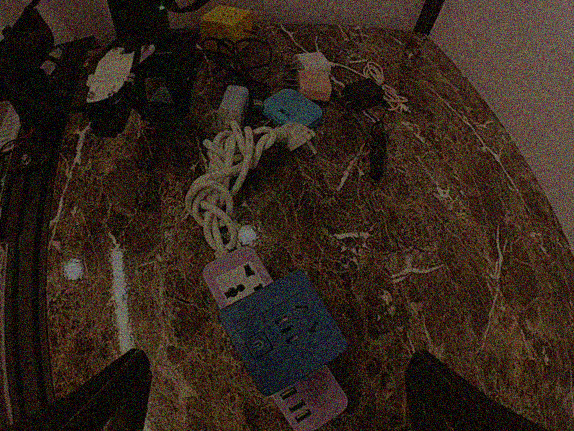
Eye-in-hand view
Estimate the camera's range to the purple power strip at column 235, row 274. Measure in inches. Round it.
It's roughly 10 in from the lens.
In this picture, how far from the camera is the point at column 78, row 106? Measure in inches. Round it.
Around 9 in.
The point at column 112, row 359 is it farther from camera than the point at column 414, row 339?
no
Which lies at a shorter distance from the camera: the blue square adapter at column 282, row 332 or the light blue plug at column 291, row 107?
It's the blue square adapter.
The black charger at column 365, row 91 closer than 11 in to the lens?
no
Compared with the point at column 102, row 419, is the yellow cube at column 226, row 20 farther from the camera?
yes
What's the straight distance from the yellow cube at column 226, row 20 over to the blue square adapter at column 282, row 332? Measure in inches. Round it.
About 16 in, straight-line.
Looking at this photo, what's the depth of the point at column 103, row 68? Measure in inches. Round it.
About 9 in from the camera.
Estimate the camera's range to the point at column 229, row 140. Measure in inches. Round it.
Approximately 11 in.
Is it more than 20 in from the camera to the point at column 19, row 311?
no
